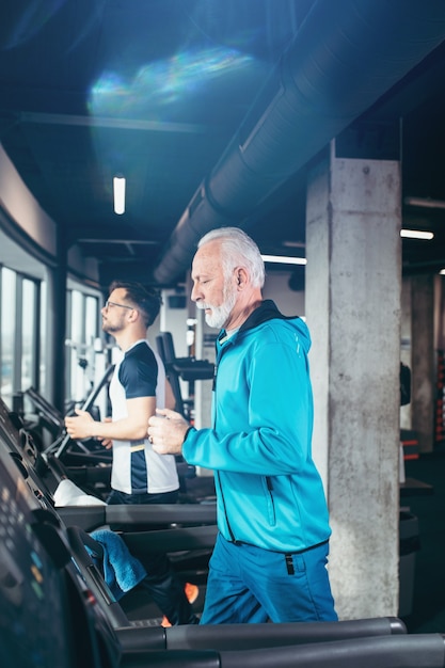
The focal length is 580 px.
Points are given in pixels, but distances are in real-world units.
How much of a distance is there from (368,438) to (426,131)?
2.65m

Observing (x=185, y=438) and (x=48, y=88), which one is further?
(x=48, y=88)

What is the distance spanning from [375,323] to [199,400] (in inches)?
209

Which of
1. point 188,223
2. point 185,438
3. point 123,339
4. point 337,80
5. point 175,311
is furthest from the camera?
point 175,311

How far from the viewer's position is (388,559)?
3293 millimetres

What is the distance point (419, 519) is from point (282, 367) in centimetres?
497

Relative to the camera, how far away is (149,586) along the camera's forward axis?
254 centimetres

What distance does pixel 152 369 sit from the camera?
277 centimetres

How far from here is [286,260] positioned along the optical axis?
31.3 ft

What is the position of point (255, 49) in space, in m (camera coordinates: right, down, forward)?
(0.18, -1.52, 3.11)

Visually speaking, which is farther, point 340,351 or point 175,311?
point 175,311

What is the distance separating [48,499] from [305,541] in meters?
0.70

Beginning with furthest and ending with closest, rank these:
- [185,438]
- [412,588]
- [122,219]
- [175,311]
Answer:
[175,311] > [122,219] > [412,588] > [185,438]

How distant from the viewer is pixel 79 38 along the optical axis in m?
3.10

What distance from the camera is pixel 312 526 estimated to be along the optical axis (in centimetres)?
163

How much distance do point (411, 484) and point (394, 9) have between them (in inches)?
128

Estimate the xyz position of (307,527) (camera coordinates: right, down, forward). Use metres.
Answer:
(0.24, 0.54, 1.62)

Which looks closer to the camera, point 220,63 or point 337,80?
point 337,80

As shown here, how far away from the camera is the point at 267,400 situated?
155 cm

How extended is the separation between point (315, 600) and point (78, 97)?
3404 mm

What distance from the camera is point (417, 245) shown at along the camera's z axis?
9.13 meters

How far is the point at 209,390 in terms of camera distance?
8320 mm

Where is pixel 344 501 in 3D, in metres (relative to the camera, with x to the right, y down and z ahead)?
(0.69, 0.94, 3.27)
